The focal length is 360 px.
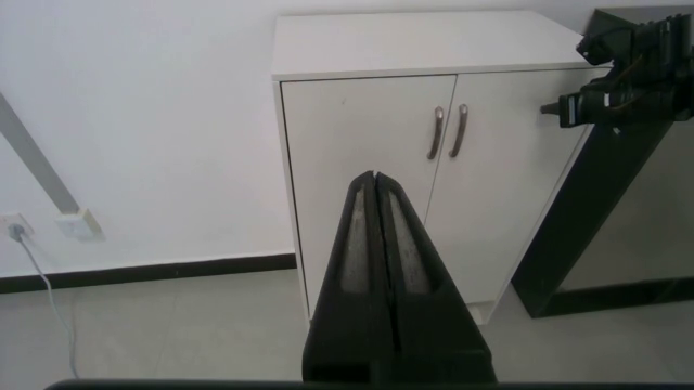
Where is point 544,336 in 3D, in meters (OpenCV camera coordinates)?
(0.562, 0.392, 1.002)

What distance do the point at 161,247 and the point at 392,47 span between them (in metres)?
0.859

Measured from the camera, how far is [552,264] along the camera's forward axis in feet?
2.969

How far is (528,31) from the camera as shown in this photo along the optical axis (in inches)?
23.20

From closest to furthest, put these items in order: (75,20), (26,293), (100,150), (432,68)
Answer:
1. (432,68)
2. (75,20)
3. (100,150)
4. (26,293)

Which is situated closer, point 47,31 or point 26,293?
point 47,31

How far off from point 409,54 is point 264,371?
2.720 ft

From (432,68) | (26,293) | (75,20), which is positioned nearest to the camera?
(432,68)

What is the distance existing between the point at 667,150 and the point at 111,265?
1.364m

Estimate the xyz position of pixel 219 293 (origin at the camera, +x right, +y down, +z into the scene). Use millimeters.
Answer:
(-382, 286, 1069)

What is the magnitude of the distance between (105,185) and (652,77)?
3.383 feet

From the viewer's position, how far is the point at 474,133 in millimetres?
551

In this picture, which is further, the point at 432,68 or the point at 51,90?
the point at 51,90

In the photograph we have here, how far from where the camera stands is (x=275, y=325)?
1005 mm

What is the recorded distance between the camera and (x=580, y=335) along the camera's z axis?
1.005m

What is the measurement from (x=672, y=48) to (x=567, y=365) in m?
0.884

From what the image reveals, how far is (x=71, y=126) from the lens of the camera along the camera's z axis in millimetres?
748

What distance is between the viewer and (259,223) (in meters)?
1.006

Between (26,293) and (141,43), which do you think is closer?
(141,43)

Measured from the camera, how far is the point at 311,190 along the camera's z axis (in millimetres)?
570

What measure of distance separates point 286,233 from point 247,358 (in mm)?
348

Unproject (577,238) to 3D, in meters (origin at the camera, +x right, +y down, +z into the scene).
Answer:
(0.530, 0.094, 0.813)

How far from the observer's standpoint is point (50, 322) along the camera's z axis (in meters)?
1.002
